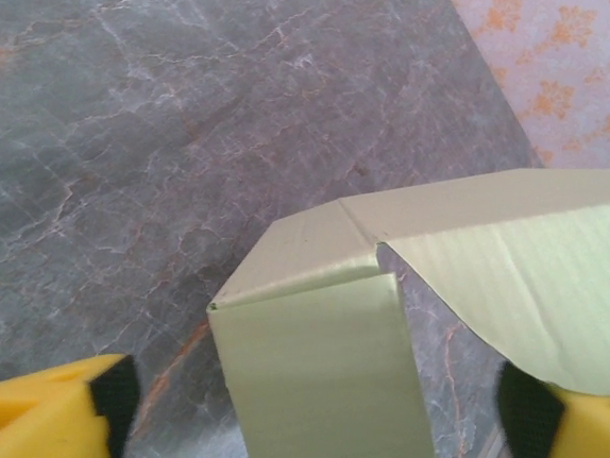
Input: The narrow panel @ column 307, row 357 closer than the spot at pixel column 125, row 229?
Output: yep
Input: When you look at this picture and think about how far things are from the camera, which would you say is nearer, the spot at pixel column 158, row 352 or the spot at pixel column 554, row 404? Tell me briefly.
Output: The spot at pixel column 554, row 404 is nearer.
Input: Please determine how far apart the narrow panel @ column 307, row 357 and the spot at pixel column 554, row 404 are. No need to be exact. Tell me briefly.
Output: Around 45mm, point to point.
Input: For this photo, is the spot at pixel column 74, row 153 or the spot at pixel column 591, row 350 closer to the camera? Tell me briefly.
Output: The spot at pixel column 591, row 350.
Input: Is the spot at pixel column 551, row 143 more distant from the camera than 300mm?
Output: yep
